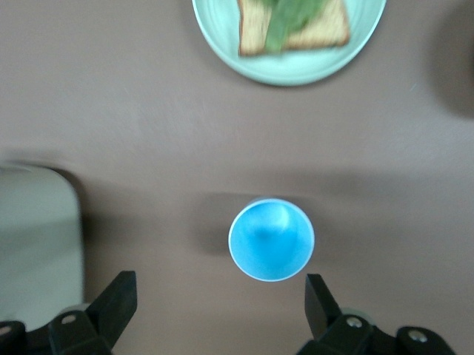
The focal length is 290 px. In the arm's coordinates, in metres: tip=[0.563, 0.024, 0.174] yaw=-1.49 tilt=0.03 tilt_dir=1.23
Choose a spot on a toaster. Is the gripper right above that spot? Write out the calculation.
Toaster: at (37, 244)
Spot straight below the gripper: (233, 233)
Offset right in the picture ~ -0.184 m
Offset up in the picture ~ -0.002 m
Picture right, in the arm's axes = (cos(yaw), sin(yaw)) = (cos(-1.49), sin(-1.49)) = (0.081, -0.997)
Picture up, in the arm's axes = (-sin(yaw), cos(yaw)) = (0.997, 0.081)
Move = offset right * picture right + offset up * picture up = -0.184 * (0.081, -0.997) + (-0.002) * (0.997, 0.081) = (-0.017, 0.183) m
Goal = tip + move = (0.563, 0.024) + (-0.017, 0.183) = (0.546, 0.207) m
Length of the move = sqrt((-0.017)**2 + 0.183**2) = 0.184 m
Lined up (within 0.02 m)? 0.184 >= 0.02, so no
